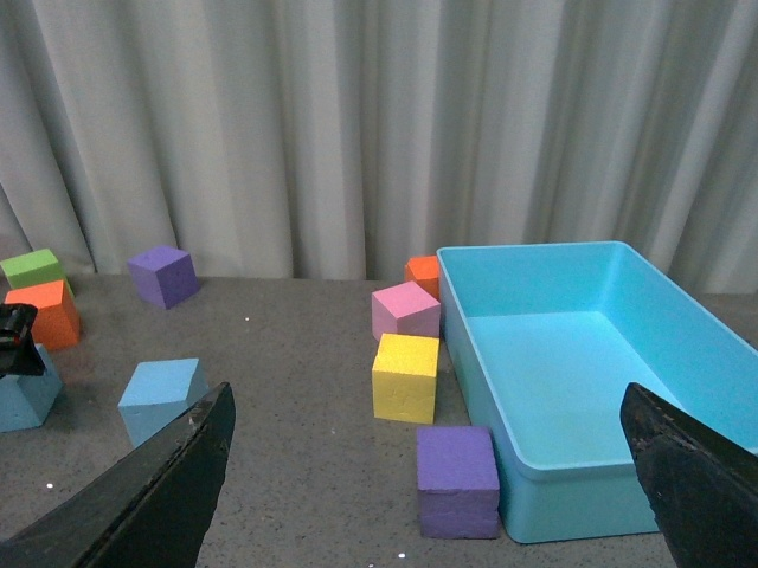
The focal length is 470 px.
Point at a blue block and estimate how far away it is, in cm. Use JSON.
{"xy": [164, 387], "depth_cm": 41.5}
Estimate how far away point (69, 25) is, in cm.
53.4
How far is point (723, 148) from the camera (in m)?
0.62
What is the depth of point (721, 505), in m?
0.07
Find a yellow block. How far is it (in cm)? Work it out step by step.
Position in the image: (404, 373)
Edge pixels: (401, 420), (407, 335)
Apparent size = √((407 - 401)² + (420 - 335)²) = 85 px
Actual size ≈ 8.3 cm
Depth = focal length · actual size / apparent size = 470 · 8.3 / 85 = 45.9 cm
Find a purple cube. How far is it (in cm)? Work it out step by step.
Position in the image: (458, 485)
Edge pixels: (458, 426), (458, 537)
Apparent size = 537 - 426 = 111 px
Actual size ≈ 8.1 cm
Depth = focal length · actual size / apparent size = 470 · 8.1 / 111 = 34.3 cm
